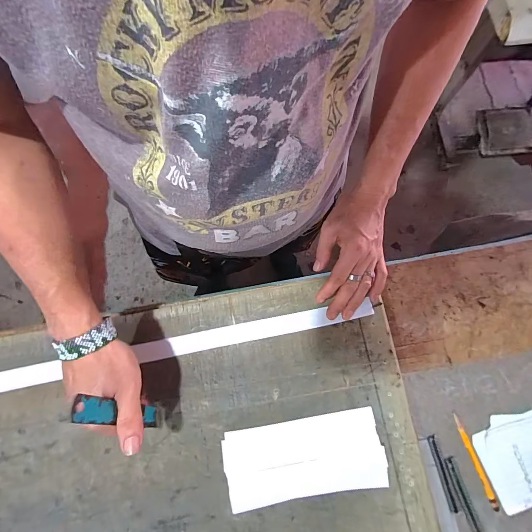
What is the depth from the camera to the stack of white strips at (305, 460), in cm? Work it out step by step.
Opposite edges: (225, 475), (384, 446)
Actual size across the view ~ 20.3 cm
Apparent size = sqrt((384 - 225)**2 + (475 - 446)**2) = 162 px
Focal length ~ 310 px
Depth = focal length * actual size / apparent size = 310 * 20.3 / 162 = 38.8 cm
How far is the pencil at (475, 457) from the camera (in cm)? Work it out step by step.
Opposite edges: (454, 413), (497, 511)
Actual size across the view ~ 13.9 cm
Apparent size = sqrt((497 - 454)**2 + (511 - 413)**2) = 107 px
Depth = focal length * actual size / apparent size = 310 * 13.9 / 107 = 40.3 cm
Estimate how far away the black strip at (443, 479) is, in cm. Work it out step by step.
Opposite edges: (430, 435), (456, 513)
Actual size across the view ~ 10.8 cm
Apparent size = sqrt((456 - 430)**2 + (513 - 435)**2) = 82 px
Depth = focal length * actual size / apparent size = 310 * 10.8 / 82 = 40.8 cm
